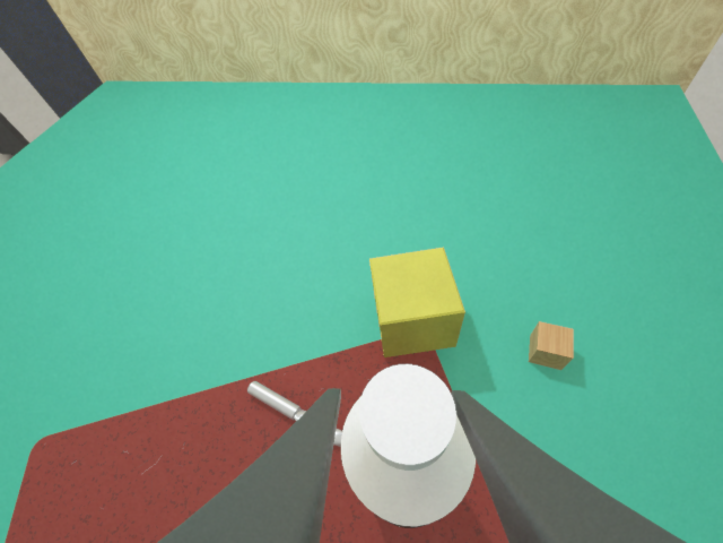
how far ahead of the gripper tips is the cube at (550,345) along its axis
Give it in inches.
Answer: About 5.7in
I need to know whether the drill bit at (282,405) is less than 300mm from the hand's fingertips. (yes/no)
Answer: Yes
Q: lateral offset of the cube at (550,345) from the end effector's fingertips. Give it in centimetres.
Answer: 12.9cm to the right
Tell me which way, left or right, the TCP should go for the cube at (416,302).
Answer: Right
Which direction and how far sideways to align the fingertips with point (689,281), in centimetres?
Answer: 27.8cm to the right
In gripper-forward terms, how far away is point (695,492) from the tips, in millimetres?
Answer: About 95mm
